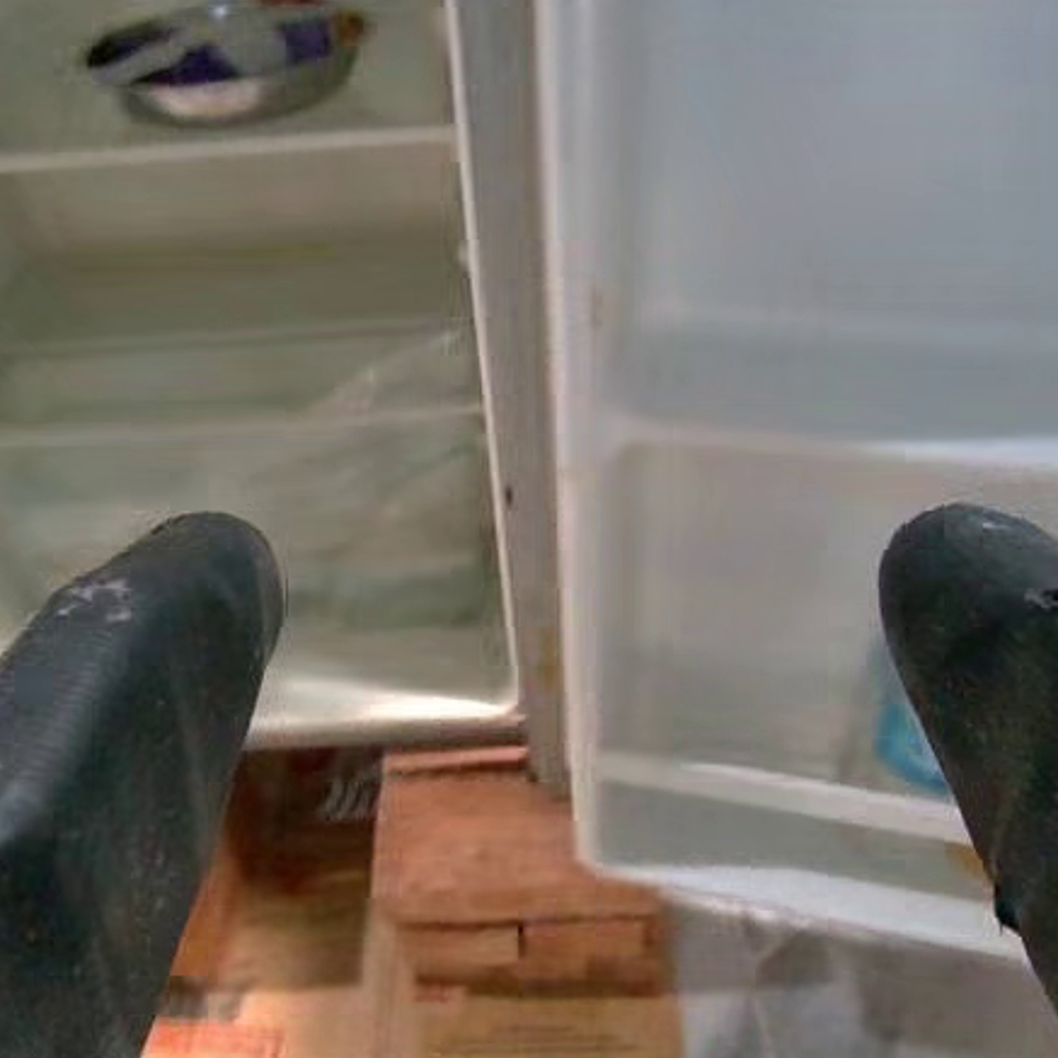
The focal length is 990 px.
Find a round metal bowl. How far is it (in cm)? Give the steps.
Position in the image: (216, 56)
Endpoints: (104, 84), (362, 41)
Span in the image = √((362 − 104)² + (84 − 41)²) = 262 px
Real span ≈ 14.4 cm
Distance from the camera = focal length × real span ÷ span in the image = 990 × 14.4 ÷ 262 = 54.4 cm
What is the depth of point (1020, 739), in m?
0.077
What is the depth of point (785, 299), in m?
0.402
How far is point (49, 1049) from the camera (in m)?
0.062
